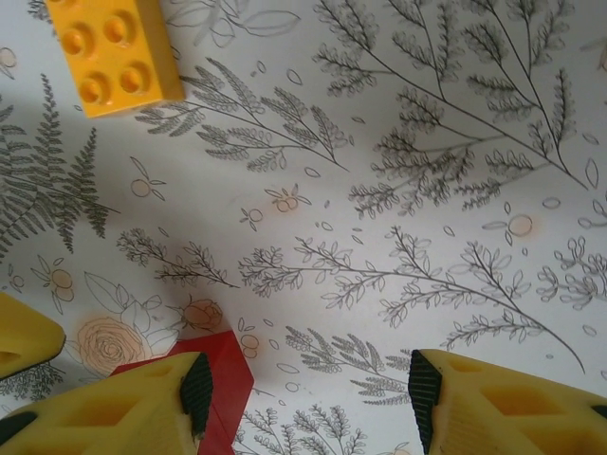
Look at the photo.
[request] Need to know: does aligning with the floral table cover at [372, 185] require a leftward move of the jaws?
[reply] no
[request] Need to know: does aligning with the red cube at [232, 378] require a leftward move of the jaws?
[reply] yes
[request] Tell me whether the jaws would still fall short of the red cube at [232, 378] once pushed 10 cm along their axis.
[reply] no
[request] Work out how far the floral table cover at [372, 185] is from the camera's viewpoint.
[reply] ~15.0 cm
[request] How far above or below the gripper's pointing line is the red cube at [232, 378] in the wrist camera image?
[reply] down: 6.2 cm
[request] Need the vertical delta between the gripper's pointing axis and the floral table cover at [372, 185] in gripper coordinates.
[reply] up: 2.4 cm
